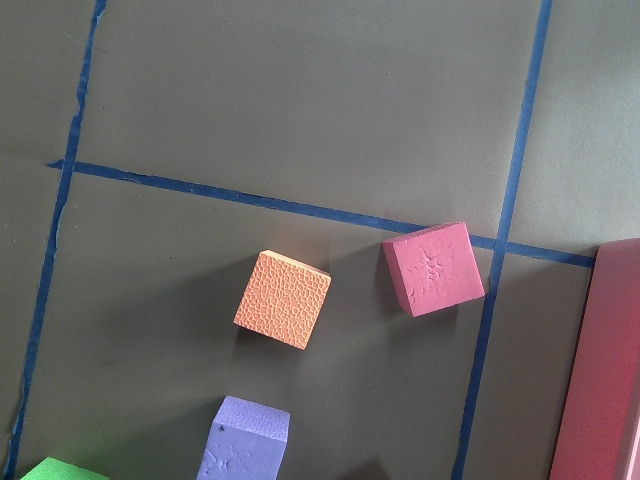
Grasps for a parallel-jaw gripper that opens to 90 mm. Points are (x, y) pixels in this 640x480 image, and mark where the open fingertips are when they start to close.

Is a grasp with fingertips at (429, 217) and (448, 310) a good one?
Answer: Yes

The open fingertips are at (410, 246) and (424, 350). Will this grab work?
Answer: No

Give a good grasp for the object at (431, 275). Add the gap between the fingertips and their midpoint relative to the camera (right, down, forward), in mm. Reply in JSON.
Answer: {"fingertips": [[380, 278], [477, 255]], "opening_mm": 85, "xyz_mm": [92, 24, 394]}

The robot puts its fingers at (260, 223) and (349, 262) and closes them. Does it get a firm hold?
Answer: No

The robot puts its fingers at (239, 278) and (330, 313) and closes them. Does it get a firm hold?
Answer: Yes

